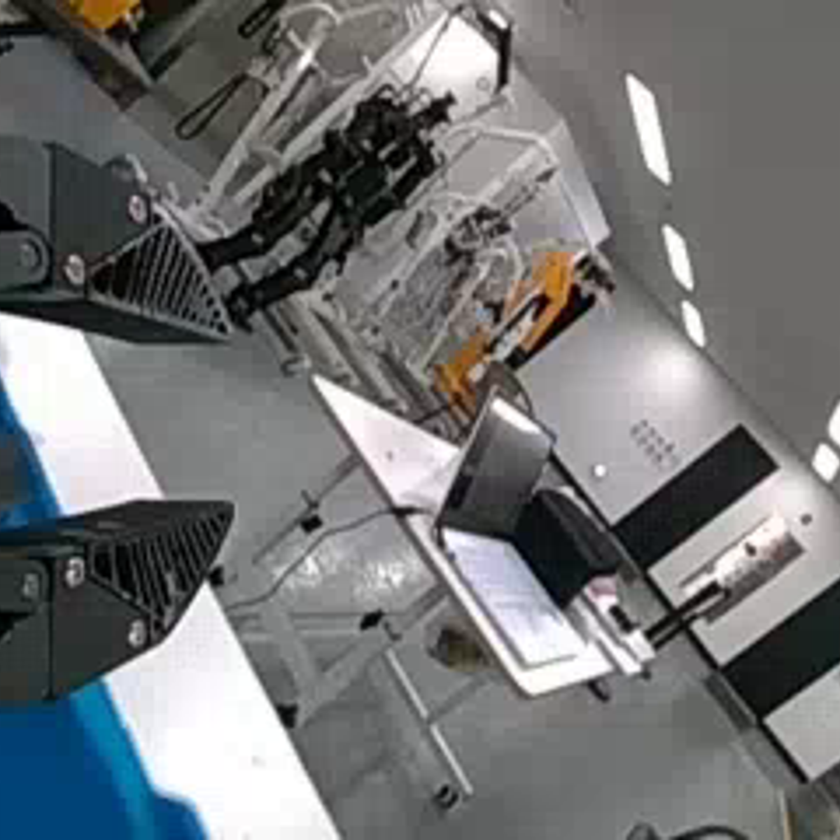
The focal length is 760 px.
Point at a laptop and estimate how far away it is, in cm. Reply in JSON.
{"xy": [509, 446], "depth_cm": 126.6}
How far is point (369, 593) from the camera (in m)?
2.695
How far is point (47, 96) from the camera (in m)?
3.517
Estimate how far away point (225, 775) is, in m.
0.356
